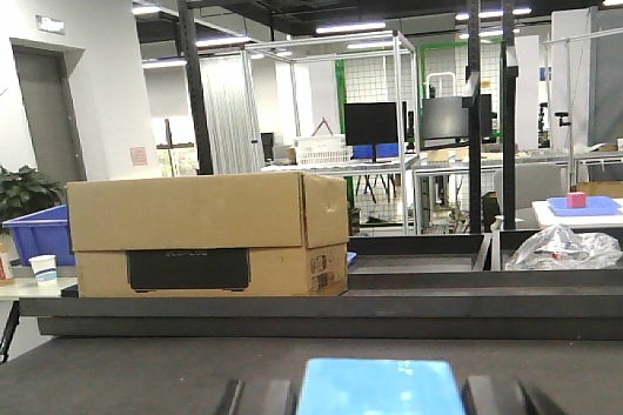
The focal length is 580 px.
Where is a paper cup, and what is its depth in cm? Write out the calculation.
Location: (42, 263)
Endpoints: (42, 255), (44, 284)
Size in the image = √((44 − 42)² + (284 − 255)²) = 29 px
Actual size ≈ 8.6 cm
Depth = focal length × actual size / size in the image = 580 × 8.6 / 29 = 172.0 cm
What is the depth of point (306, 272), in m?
1.019
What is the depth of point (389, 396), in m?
0.098
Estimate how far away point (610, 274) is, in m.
1.136
